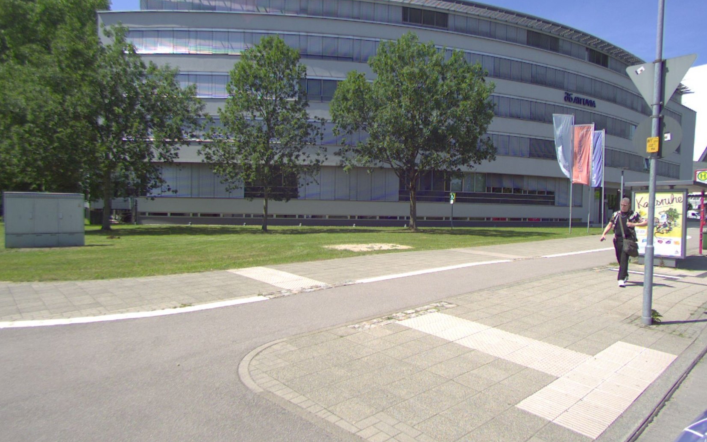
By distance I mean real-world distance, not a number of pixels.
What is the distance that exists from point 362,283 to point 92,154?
19.0 m

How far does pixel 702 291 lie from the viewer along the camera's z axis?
7.82m

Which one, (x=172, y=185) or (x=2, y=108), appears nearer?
(x=2, y=108)

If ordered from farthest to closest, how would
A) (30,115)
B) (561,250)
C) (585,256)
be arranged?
(30,115) > (561,250) > (585,256)

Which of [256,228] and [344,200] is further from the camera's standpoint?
[344,200]

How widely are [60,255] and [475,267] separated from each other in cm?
1053

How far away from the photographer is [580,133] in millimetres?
28603

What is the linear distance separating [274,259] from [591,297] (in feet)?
23.0

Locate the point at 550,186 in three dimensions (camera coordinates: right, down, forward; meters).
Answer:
(18.93, -3.16, 40.41)

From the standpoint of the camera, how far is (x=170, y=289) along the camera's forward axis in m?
7.05

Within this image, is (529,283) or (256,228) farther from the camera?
(256,228)

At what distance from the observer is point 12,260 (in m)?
10.1

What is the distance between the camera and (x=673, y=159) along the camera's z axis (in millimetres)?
54349

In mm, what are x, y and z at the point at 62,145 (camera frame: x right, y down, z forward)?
(-14251, -3563, 20903)

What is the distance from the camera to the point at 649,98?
604 centimetres

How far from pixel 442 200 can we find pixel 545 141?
1175 centimetres

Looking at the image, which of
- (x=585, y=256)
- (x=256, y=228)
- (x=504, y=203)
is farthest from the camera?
(x=504, y=203)

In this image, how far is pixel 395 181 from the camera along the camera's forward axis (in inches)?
1386

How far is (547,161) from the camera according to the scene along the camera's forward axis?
39257 millimetres

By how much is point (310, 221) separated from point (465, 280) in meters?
26.3

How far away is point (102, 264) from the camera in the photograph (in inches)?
371

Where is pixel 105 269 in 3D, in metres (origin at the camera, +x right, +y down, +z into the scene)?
(-5.12, 0.97, 8.83)

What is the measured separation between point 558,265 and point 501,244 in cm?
600
